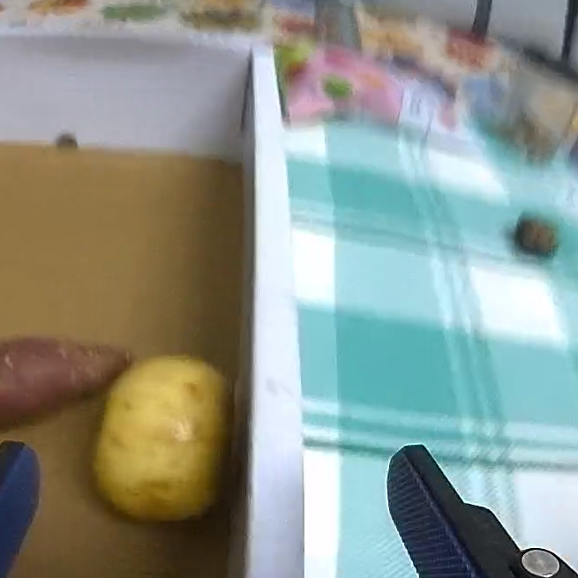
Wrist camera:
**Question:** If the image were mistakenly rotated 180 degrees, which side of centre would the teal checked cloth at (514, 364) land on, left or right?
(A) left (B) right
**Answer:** A

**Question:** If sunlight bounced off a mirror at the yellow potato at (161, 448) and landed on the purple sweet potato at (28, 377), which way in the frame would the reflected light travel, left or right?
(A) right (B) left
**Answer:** B

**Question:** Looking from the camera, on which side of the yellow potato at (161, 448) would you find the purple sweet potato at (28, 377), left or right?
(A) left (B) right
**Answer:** A

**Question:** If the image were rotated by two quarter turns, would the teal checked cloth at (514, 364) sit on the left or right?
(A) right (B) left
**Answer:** B

